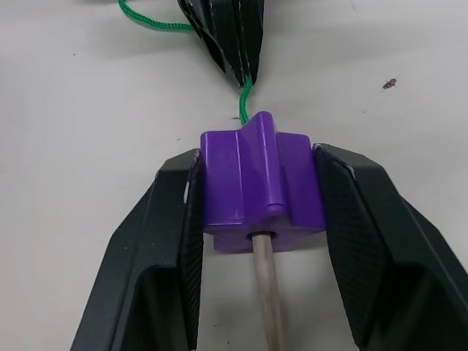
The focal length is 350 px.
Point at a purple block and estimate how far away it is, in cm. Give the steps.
Position in the image: (260, 183)
Edge pixels: (260, 112), (264, 230)
Size in the image = sqrt((264 - 260)^2 + (230 - 112)^2) = 118 px
True size: about 3.0 cm
Distance from the camera = focal length * true size / size in the image = 350 * 3.0 / 118 = 8.9 cm
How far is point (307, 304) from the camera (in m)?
0.092
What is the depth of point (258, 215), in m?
0.080
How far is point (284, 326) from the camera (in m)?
0.088
